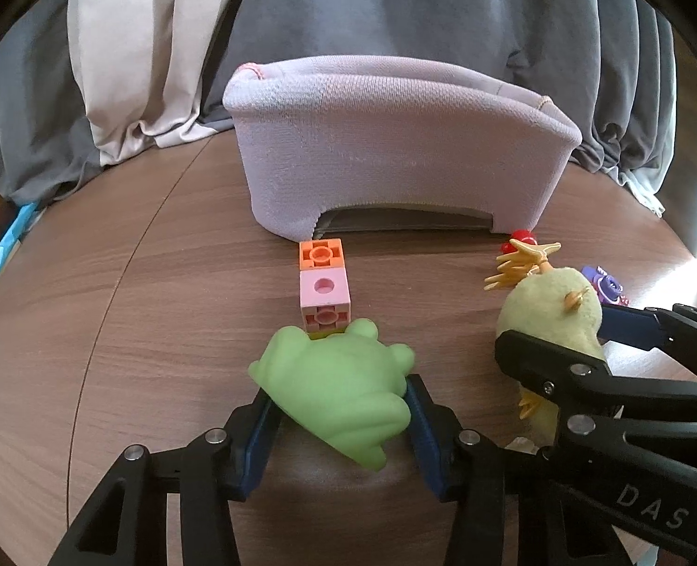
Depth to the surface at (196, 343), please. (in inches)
The depth is 6 inches.

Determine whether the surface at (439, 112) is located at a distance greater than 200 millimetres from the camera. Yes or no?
No

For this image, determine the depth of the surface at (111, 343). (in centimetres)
That's 14 centimetres.

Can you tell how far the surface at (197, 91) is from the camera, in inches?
That's 13 inches.

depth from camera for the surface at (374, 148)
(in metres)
The depth is 0.14 metres.

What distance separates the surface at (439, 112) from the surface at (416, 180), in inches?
My estimate is 2 inches.

